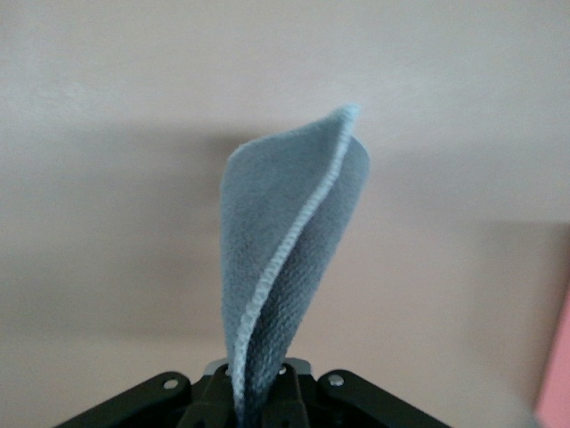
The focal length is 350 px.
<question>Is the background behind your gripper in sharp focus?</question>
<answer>No, the background is soft and blurry, with only vague shadows on a pale surface.</answer>
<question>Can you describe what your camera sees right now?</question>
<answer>A folded blue-grey cloth with a stitched edge is standing up from between my black gripper fingers. Behind it is a plain, pale surface with soft shadows. Part of something pink shows at the right edge.</answer>
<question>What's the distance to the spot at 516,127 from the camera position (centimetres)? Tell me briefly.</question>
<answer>Depth: 39.7 centimetres.</answer>
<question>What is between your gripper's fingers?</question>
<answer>A blue-grey fabric piece</answer>
